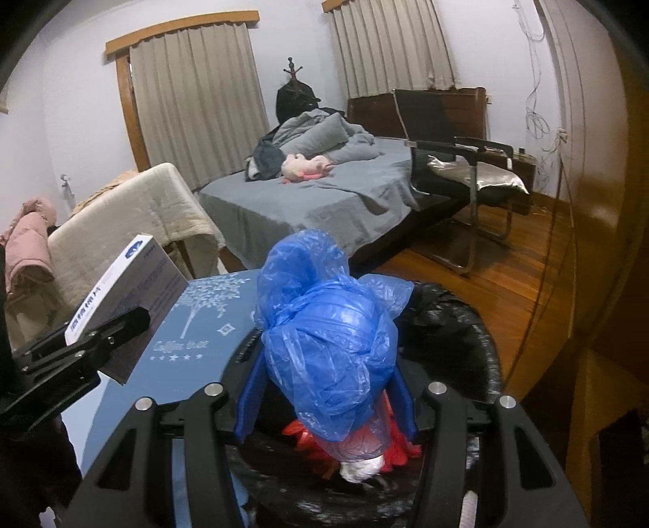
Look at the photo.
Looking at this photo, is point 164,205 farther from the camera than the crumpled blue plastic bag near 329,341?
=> yep
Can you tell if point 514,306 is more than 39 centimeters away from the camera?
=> yep
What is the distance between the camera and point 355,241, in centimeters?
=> 109.9 centimeters
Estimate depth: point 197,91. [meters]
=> 1.894 meters
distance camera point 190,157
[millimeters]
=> 2195 millimeters
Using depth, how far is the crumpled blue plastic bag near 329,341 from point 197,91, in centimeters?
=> 305.5 centimeters
